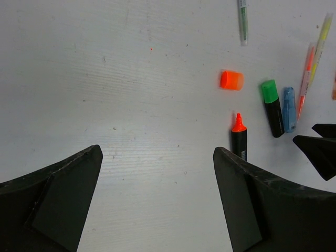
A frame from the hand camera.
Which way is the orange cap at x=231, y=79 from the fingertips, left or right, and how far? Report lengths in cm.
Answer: 10.2 cm to the right.
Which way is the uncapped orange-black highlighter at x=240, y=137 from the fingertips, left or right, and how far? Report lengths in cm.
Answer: 12.4 cm to the right.
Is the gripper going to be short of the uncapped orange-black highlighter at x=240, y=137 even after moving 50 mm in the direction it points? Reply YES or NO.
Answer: YES.
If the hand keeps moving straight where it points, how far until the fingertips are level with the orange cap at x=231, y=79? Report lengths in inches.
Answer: 6.4 in.
